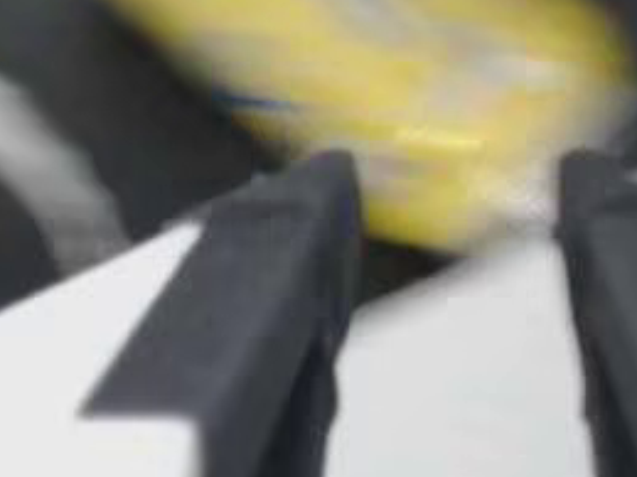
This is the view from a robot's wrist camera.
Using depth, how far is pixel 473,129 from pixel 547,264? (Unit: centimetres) 6.1 cm.
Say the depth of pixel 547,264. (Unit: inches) 14.0 in.
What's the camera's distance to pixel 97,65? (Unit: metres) 0.372 m.
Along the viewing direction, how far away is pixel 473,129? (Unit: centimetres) 30.6 cm.
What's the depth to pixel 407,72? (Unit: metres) 0.311 m.
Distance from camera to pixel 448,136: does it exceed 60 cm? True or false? False.
